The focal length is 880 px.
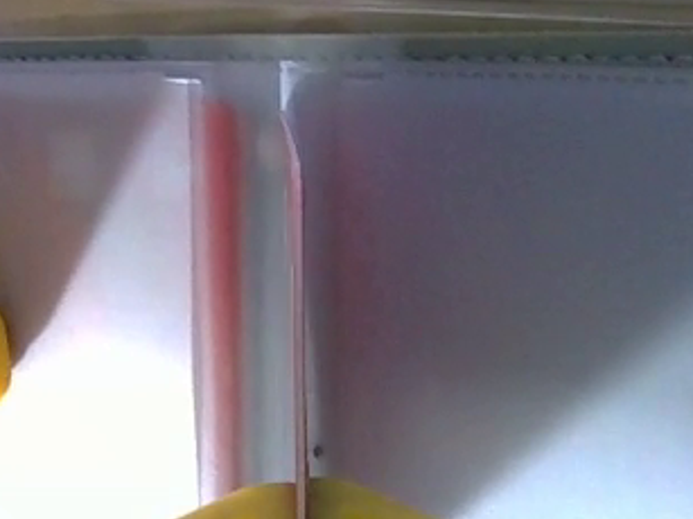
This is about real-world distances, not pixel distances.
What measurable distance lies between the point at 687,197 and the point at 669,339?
0.056ft

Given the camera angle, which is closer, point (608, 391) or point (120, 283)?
point (608, 391)

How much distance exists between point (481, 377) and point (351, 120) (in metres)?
0.04

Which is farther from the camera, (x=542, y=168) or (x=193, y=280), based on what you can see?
(x=193, y=280)

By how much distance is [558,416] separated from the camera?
0.12 metres

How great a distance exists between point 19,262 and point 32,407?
0.083 ft

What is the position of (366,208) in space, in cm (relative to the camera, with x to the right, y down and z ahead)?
(0.3, -0.7, 12.0)

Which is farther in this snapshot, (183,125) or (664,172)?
(183,125)

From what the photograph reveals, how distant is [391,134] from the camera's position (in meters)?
0.12

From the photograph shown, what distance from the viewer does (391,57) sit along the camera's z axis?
120mm

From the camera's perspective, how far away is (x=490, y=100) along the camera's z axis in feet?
0.37

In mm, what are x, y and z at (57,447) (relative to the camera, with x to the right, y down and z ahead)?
(-49, 32, 150)

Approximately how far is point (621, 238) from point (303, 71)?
1.90 inches

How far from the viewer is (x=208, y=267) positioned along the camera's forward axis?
0.13 m

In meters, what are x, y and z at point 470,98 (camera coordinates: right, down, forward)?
(0.016, -0.021, 0.114)

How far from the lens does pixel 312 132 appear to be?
4.75 inches

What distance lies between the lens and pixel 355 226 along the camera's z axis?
120 mm

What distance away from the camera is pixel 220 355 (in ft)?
0.43

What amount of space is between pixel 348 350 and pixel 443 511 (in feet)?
0.08

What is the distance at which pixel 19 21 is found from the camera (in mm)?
144

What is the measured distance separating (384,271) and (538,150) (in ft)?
0.09
